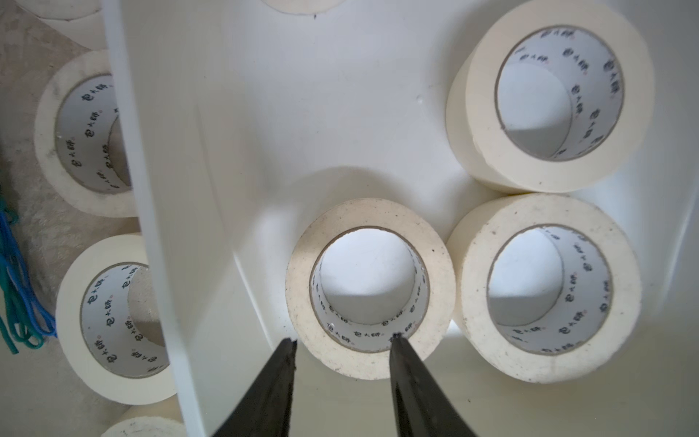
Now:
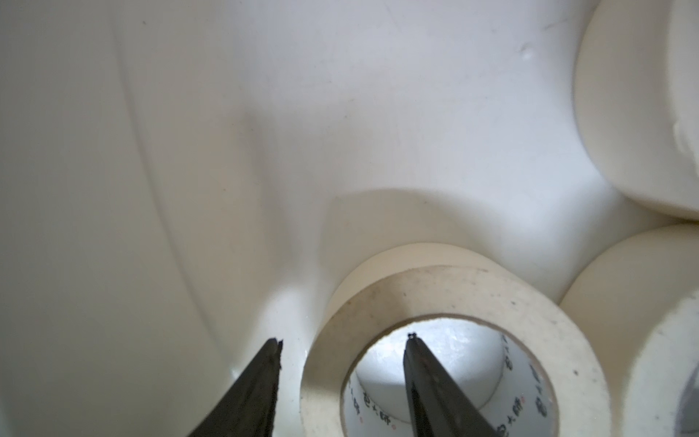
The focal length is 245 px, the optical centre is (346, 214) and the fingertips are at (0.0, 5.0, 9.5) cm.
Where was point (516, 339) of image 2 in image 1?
[400, 236]
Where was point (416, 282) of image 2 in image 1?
[346, 210]
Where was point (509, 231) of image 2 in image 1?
[413, 196]
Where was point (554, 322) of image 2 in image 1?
[418, 223]
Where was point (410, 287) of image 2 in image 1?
[342, 213]
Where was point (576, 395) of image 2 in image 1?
[435, 263]
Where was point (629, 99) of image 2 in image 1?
[462, 127]
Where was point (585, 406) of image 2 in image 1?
[440, 269]
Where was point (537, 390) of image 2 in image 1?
[421, 270]
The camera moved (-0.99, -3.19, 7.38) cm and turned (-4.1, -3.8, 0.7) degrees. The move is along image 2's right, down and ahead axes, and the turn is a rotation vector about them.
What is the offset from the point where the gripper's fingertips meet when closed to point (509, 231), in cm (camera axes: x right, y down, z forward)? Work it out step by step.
In image 1: (413, 196)
Lens distortion: small
Without the rotation = (413, 196) rotated by (4.1, 3.8, -0.7) degrees = (431, 177)
Shift in x = 431 - 509 = -78 px
Pixels from centre = 431 - 346 = 85 px
Depth = (focal length · move right - pixels from centre · move ahead) / shift = (245 · (-0.99) - 85 · 7.38) / (-78) = (-242.55 - 627.3) / (-78) = -869.85 / (-78) = 11.2 cm
Right of the camera = (x - centre x) · depth / focal length = (509 - 346) · 11.2 / 245 = 7.5 cm
Down from the camera = (y - centre y) · depth / focal length = (231 - 214) · 11.2 / 245 = 0.8 cm
Offset = (right, down, depth) - fingertips = (7.5, 0.8, 11.2) - (0.0, 5.0, 9.5) = (7.5, -4.2, 1.7) cm
Between the fingers? no
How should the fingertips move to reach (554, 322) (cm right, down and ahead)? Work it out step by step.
In image 1: (418, 223)
Lens distortion: small
Without the rotation = (418, 223) rotated by (4.1, 3.8, -0.7) degrees = (436, 204)
Shift in x = 436 - 554 = -118 px
Pixels from centre = 436 - 346 = 90 px
Depth = (focal length · move right - pixels from centre · move ahead) / shift = (245 · (-0.99) - 90 · 7.38) / (-118) = (-242.55 - 664.2) / (-118) = -906.75 / (-118) = 7.7 cm
Right of the camera ≈ 6.5 cm
Down from the camera ≈ 3.2 cm
Offset = (right, down, depth) - fingertips = (6.5, 3.2, 7.7) - (0.0, 5.0, 9.5) = (6.5, -1.8, -1.8) cm
Between the fingers? no
